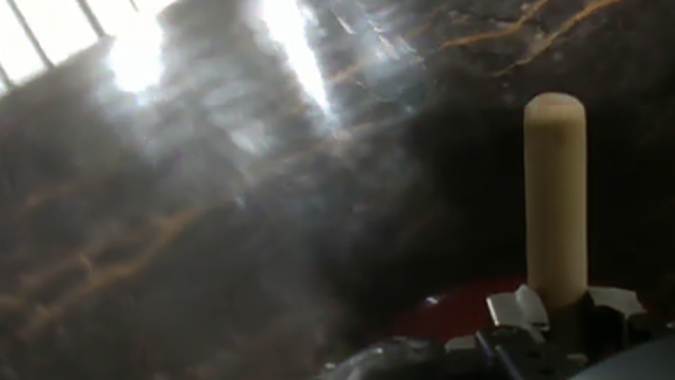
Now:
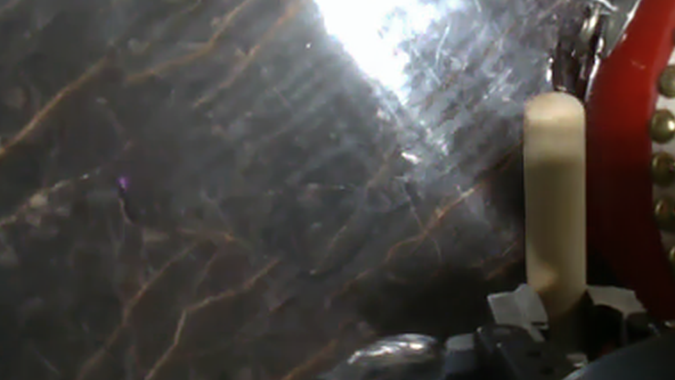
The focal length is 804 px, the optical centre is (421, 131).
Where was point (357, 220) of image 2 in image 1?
out of view
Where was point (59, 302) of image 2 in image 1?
out of view
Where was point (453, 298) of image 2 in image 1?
out of view
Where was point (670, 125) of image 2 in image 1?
out of view
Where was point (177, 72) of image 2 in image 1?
out of view
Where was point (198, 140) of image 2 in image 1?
out of view
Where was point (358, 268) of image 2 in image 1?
out of view
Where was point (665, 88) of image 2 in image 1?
out of view
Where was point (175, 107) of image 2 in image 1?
out of view
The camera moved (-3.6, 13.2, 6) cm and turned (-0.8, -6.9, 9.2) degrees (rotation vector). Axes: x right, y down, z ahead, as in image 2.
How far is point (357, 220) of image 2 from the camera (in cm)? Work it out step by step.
Match in image 1: out of view, so can't triangulate
Estimated depth ~ 32.7 cm
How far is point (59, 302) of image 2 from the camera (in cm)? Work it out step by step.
Match in image 1: out of view, so can't triangulate
Estimated depth ~ 33.3 cm
